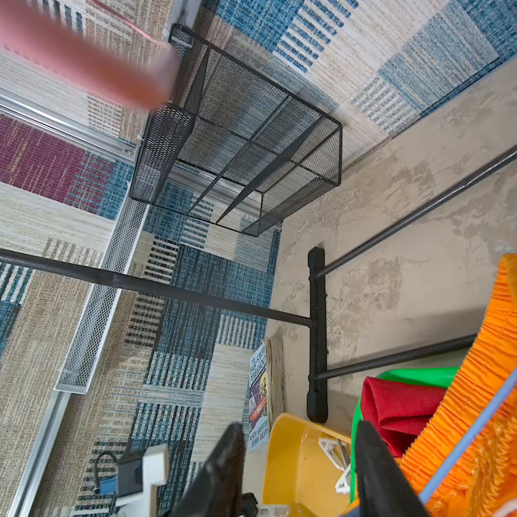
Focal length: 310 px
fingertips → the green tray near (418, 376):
258 mm.
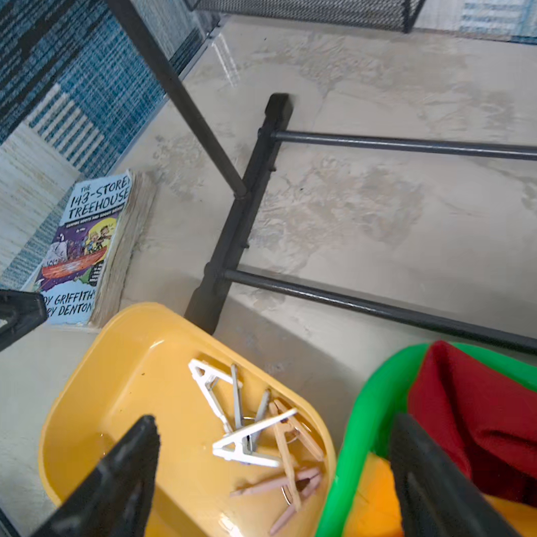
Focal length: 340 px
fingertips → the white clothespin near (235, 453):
230 mm.
